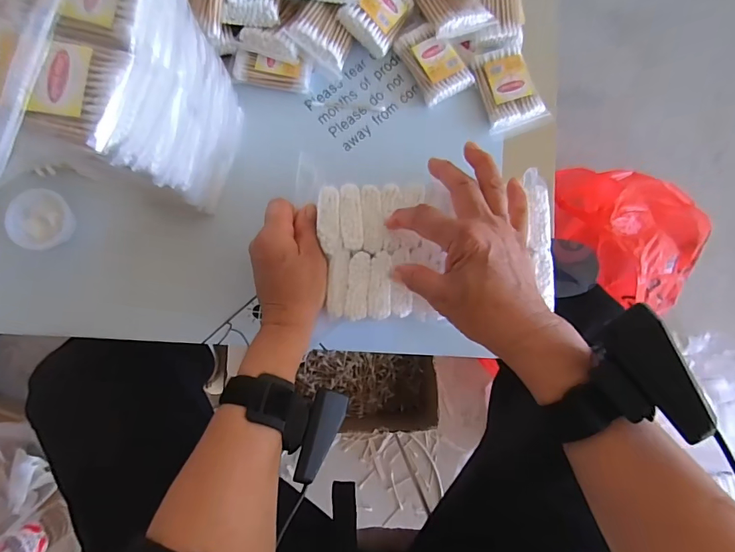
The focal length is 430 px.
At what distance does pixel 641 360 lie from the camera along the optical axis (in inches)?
9.14

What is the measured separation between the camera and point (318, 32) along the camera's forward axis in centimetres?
40.2

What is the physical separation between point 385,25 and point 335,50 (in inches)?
2.28

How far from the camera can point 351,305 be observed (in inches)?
13.69

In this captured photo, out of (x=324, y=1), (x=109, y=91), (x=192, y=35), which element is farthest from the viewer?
(x=324, y=1)

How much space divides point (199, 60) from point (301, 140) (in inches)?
5.77

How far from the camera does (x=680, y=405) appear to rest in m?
0.220

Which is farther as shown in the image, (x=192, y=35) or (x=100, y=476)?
(x=100, y=476)

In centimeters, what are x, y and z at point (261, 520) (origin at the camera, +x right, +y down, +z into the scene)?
(-6.6, 15.2, 26.8)

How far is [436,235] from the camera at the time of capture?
0.299 metres

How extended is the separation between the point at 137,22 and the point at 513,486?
0.431 meters

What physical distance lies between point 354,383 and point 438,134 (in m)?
0.505

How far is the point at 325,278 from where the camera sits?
351 millimetres

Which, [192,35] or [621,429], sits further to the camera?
[192,35]

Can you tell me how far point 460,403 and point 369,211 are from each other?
0.641 m

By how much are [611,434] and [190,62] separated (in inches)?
13.84

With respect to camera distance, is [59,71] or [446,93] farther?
[446,93]

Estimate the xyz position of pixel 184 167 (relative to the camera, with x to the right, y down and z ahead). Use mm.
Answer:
(-137, -81, 322)

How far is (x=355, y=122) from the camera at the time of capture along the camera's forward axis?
17.36 inches

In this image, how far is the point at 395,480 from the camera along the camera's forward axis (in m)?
0.837

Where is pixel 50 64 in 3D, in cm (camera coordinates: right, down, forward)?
(-16.6, -11.1, 22.6)

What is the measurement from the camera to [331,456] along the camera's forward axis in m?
0.829

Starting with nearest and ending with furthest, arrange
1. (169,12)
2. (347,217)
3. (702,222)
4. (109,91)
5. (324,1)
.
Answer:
(109,91) < (169,12) < (347,217) < (324,1) < (702,222)
